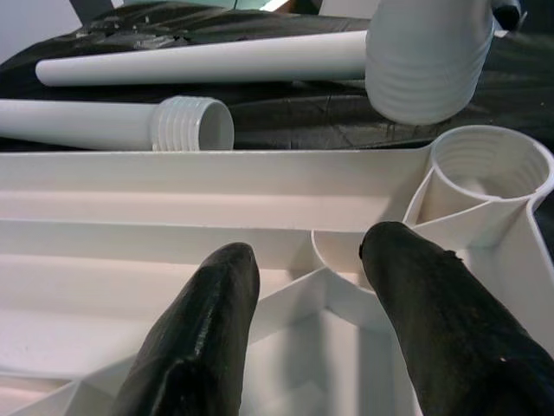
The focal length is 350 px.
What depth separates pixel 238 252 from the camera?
3.64 inches

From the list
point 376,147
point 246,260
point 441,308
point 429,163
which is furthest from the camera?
point 376,147

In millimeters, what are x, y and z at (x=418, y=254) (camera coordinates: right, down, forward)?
(31, 10, 80)

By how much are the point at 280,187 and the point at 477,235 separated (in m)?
0.103

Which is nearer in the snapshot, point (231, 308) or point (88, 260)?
point (231, 308)

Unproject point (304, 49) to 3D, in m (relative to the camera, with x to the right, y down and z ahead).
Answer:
(0.018, -0.123, 0.272)

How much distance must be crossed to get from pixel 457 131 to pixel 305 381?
0.427ft

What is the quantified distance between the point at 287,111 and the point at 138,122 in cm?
11.6

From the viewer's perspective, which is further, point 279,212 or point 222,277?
point 279,212

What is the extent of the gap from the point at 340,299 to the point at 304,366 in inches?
1.11

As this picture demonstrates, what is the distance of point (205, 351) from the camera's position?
0.198 ft

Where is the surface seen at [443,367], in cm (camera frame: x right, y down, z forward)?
(2.9, 2.8, 6.2)

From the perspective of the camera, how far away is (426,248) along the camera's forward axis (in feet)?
0.268

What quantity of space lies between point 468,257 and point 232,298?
0.121 metres

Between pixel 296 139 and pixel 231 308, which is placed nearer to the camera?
pixel 231 308

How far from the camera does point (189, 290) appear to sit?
7.3 cm

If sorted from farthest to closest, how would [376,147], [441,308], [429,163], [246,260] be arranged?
[376,147] > [429,163] > [246,260] > [441,308]

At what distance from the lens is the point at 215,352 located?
0.205ft

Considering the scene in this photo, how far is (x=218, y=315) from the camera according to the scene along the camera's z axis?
0.221 feet

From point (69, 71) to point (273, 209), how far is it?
0.996ft

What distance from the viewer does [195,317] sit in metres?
0.065

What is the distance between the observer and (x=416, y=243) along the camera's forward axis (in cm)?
8.5

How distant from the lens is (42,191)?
23.7 centimetres
